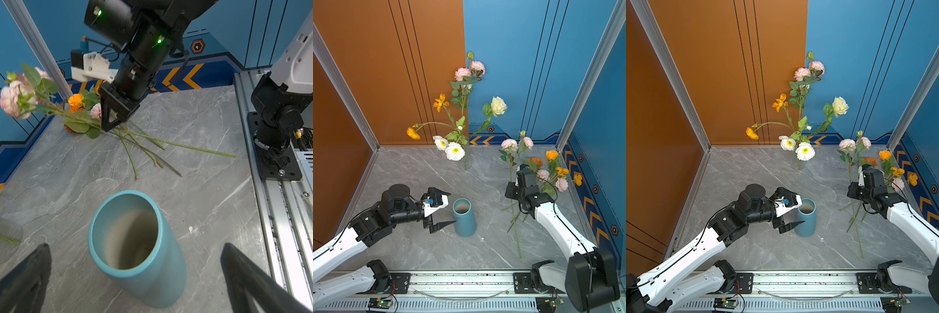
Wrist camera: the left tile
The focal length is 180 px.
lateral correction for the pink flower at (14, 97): left
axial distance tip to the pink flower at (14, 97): 27.3 cm
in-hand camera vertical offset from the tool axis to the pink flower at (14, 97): 2.9 cm up
